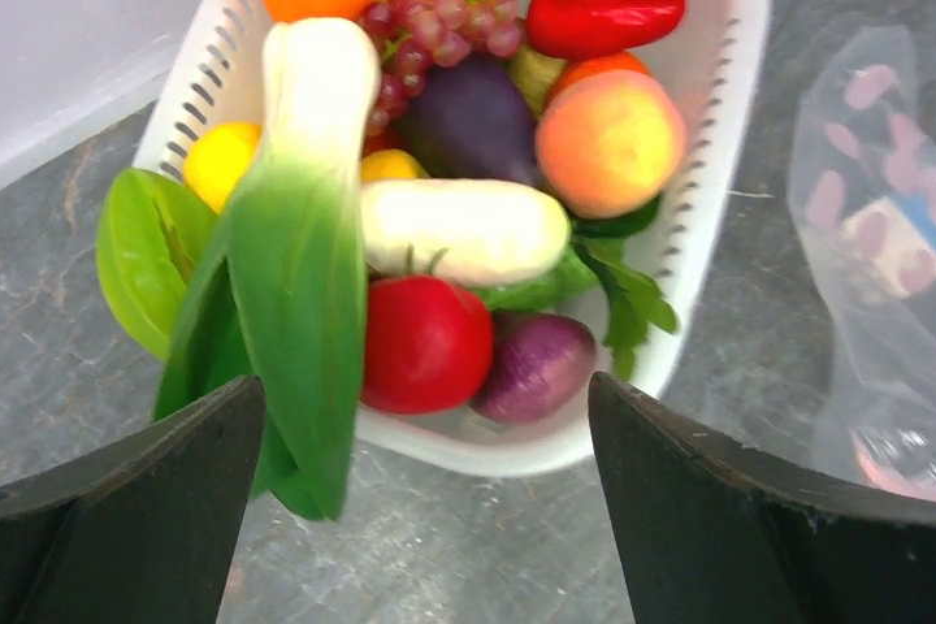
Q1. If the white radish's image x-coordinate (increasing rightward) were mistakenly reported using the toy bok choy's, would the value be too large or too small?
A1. too small

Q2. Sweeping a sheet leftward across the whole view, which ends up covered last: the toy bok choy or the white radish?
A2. the toy bok choy

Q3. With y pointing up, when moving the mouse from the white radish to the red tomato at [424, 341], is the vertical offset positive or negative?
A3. negative

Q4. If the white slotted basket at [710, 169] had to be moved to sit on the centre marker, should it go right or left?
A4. left

